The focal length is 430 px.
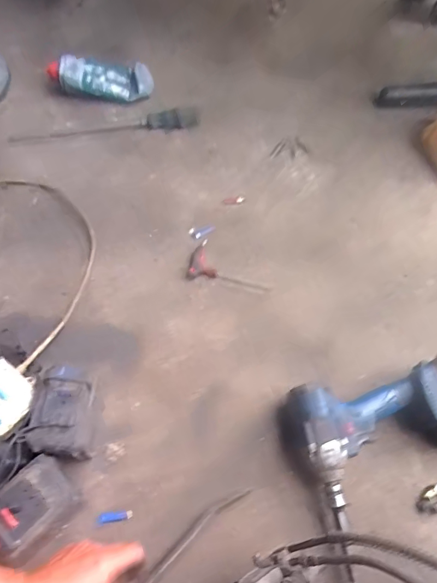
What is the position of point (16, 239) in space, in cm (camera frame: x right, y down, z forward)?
(-34.2, -8.2, 74.5)

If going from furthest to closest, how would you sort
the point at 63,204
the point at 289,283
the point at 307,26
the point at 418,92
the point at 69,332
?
the point at 307,26 > the point at 418,92 > the point at 63,204 > the point at 289,283 > the point at 69,332

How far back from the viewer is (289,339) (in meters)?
0.638

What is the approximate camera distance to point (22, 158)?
2.761ft

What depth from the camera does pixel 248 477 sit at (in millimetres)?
522

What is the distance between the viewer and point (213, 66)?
99.2 centimetres

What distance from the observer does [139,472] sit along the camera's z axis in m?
0.527

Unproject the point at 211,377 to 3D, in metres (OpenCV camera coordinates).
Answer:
(-0.011, 0.125, 0.602)

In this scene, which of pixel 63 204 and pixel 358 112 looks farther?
pixel 358 112

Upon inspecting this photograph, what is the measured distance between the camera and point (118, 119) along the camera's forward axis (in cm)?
89.3

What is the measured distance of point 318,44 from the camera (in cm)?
107.4

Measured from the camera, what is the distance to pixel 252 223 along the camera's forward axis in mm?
751

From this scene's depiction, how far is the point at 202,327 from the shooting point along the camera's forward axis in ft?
2.133

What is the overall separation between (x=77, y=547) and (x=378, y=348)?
47.9 cm

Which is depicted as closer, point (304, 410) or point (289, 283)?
point (304, 410)

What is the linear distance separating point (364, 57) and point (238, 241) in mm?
538

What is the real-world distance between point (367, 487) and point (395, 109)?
2.350 feet

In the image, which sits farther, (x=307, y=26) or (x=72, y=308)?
(x=307, y=26)

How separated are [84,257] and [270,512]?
0.481 m

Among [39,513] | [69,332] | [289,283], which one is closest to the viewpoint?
[39,513]

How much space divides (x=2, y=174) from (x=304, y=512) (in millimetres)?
749

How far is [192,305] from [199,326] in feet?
0.127

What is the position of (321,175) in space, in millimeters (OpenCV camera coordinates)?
(183, -198, 826)
